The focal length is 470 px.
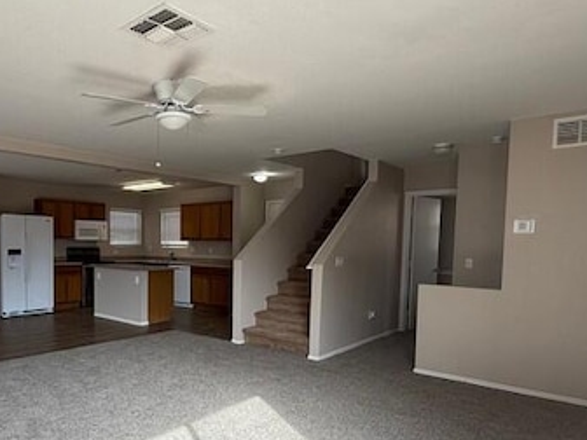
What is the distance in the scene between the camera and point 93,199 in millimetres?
9443

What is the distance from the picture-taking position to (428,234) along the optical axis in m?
8.13

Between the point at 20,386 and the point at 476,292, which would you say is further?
the point at 476,292

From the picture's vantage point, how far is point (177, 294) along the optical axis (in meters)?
9.62

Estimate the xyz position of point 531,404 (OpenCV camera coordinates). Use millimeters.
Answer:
(2022, 1637, 4378)

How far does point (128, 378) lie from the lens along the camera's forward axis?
433 centimetres

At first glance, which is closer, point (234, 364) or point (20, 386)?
point (20, 386)

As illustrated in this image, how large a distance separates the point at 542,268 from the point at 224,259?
236 inches

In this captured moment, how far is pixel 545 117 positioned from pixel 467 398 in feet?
8.59

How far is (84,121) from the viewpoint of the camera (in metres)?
4.29

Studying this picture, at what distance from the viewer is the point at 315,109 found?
4317 mm

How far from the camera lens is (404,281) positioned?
7.77 metres

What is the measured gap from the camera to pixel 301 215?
7.53 m

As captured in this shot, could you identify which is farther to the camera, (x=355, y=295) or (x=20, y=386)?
(x=355, y=295)

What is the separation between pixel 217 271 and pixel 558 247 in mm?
5859

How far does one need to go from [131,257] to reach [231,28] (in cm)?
841

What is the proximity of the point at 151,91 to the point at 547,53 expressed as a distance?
2.61 metres

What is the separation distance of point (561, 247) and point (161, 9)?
397 centimetres

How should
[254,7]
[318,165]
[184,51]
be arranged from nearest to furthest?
[254,7] < [184,51] < [318,165]

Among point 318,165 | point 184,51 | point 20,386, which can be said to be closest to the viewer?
point 184,51

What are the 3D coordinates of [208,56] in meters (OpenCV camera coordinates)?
(-0.56, -1.01, 3.02)

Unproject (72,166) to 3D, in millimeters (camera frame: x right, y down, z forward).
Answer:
(-3365, -808, 6728)

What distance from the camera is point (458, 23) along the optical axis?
2782mm
